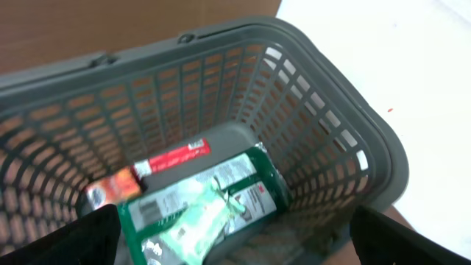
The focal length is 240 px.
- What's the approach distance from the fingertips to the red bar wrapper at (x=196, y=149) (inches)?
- Around 14.2 inches.
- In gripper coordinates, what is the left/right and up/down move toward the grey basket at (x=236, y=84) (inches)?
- Left: 0.1 inches and down: 1.5 inches.
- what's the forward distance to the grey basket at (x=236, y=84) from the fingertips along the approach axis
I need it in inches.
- Around 14.1 inches.
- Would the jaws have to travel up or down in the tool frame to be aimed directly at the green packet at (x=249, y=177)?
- Down.
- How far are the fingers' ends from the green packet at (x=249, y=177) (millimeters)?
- Around 389 millimeters.
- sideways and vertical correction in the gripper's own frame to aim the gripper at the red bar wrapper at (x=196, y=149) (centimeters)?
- Left: 8.4 centimeters and down: 17.8 centimeters.
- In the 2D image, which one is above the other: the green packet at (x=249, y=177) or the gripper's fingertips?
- The green packet at (x=249, y=177).
